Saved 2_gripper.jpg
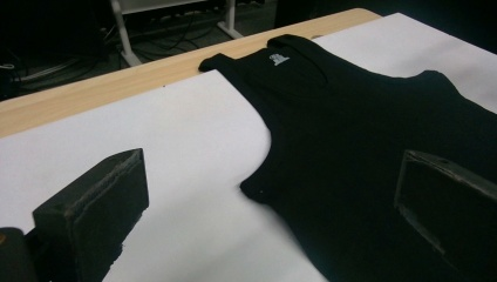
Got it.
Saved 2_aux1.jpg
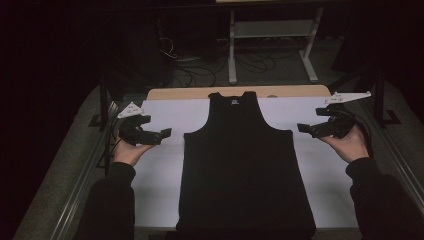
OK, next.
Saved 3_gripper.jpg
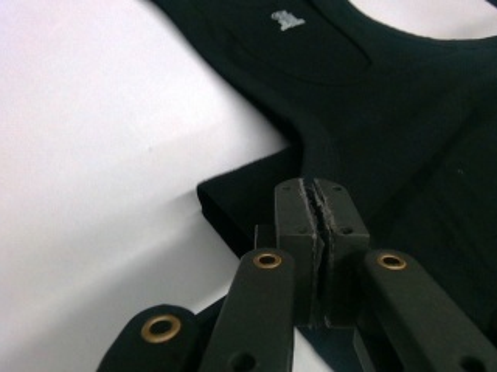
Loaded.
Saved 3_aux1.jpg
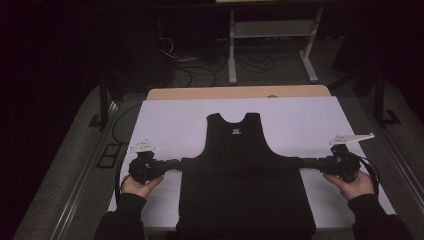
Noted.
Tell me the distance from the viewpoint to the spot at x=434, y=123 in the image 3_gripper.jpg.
26.0 cm.

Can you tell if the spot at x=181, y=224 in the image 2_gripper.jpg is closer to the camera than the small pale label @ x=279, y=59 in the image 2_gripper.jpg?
Yes.

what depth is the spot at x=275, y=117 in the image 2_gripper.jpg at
31.8 cm.

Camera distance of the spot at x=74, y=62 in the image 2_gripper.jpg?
144.5 cm.

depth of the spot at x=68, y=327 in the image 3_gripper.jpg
13.9 cm.

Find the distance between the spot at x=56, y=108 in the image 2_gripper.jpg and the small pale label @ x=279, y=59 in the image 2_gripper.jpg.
32.5 cm.

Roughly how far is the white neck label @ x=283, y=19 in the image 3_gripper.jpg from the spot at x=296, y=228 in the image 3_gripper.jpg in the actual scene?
27.7 cm.

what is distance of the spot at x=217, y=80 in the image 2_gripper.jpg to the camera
36.4 cm.

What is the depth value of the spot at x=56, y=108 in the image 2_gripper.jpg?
33.0 cm.

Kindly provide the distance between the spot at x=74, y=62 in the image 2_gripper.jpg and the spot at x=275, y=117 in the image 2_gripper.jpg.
158.5 cm.

